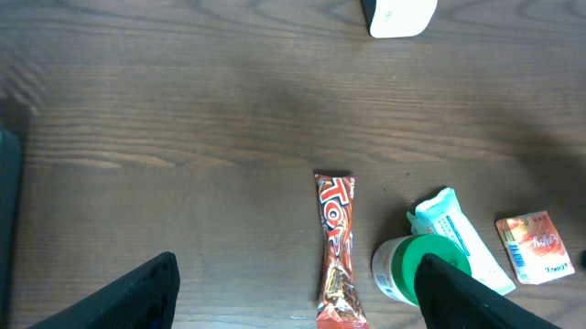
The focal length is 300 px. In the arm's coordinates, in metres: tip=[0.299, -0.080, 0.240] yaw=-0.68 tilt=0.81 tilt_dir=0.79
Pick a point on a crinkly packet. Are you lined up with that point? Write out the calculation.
Crinkly packet: at (341, 313)
Spot straight below the gripper: (268, 270)
Gap right in the image ~ 0.072 m
Gap up in the image ~ -0.040 m
Image right, in the arm's axes = (cos(yaw), sin(yaw)) = (cos(-0.68), sin(-0.68)) = (0.778, -0.629)
Image up, in the arm's axes = (-sin(yaw), cos(yaw)) = (0.629, 0.778)
Move = gap right * image right + gap up * image up = 0.072 * (0.778, -0.629) + (-0.040) * (0.629, 0.778) = (0.031, -0.076) m
New position = tip + move = (0.299, -0.080) + (0.031, -0.076) = (0.330, -0.156) m
Length of the move = sqrt(0.031**2 + (-0.076)**2) = 0.082 m
Lined up (within 0.02 m)? 0.082 >= 0.02, so no
